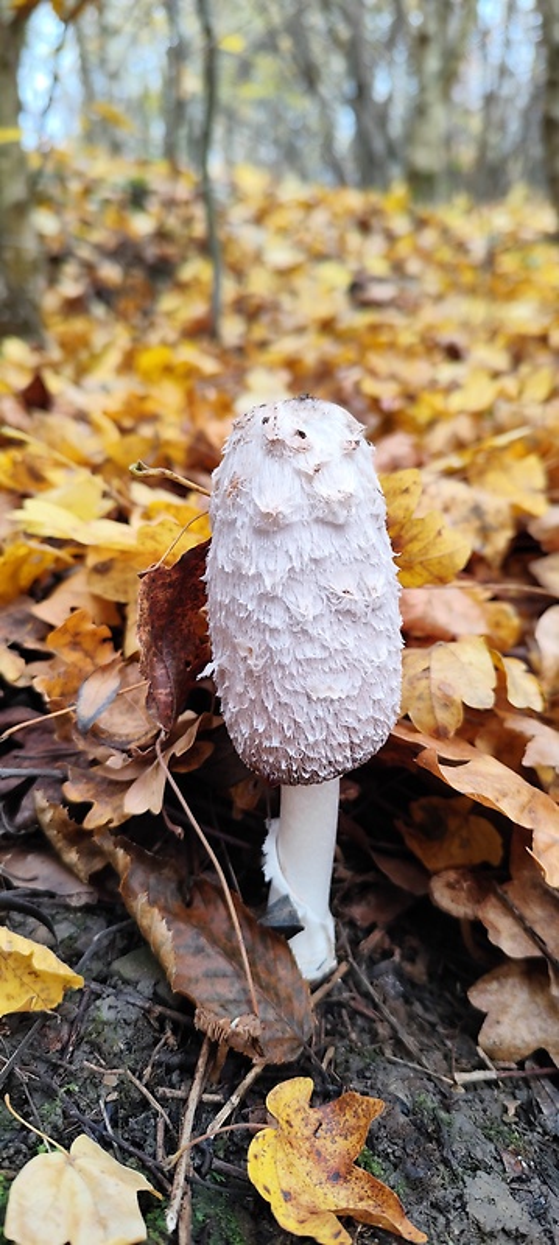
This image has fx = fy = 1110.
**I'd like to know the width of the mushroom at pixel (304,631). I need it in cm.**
4.9 cm

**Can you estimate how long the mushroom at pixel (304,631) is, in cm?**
15.1 cm

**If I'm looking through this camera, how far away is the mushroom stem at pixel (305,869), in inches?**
13.5 in

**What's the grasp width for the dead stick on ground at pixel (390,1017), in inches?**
0.1 in

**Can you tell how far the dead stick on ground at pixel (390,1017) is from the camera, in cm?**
34.1 cm

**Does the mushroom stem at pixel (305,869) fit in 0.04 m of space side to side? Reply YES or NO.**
YES

